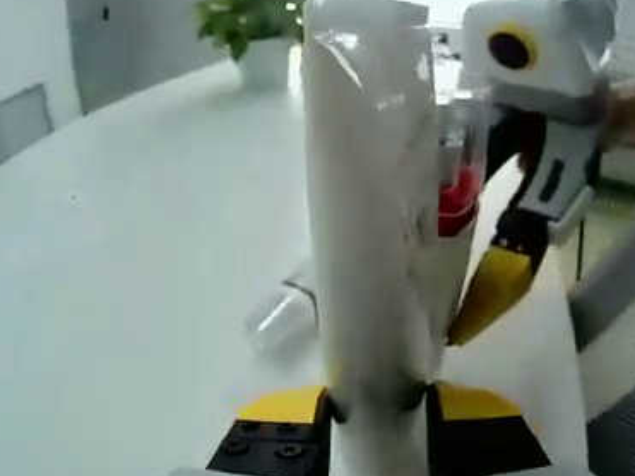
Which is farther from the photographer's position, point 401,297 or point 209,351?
point 209,351

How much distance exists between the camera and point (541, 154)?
0.154 metres

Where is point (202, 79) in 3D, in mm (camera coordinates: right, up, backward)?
(-398, 522, -1092)

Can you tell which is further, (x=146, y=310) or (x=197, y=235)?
(x=197, y=235)

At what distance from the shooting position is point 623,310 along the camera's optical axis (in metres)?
0.187

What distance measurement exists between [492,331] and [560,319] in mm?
57

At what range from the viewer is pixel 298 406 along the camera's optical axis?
3.74 inches

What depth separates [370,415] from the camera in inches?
3.93

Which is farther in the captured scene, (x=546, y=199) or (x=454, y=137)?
(x=546, y=199)

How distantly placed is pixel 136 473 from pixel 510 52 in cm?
29.2

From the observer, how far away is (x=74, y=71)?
2391mm

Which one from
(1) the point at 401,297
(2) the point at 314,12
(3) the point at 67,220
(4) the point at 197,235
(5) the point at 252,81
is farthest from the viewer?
(5) the point at 252,81

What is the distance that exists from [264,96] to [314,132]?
2.567 ft

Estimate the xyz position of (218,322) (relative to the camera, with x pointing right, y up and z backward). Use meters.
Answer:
(-0.070, -0.059, -0.243)

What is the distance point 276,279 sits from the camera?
275 mm

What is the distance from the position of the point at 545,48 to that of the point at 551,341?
0.183 m

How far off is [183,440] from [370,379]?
0.142 meters

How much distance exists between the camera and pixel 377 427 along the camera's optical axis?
0.103 metres

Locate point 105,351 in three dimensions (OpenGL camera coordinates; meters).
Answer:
(-0.157, -0.082, -0.222)

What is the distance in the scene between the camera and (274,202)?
0.374 meters

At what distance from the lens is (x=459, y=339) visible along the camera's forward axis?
13.6 centimetres

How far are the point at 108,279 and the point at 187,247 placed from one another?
82mm

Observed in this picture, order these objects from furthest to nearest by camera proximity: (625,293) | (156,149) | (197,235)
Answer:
(156,149) → (197,235) → (625,293)
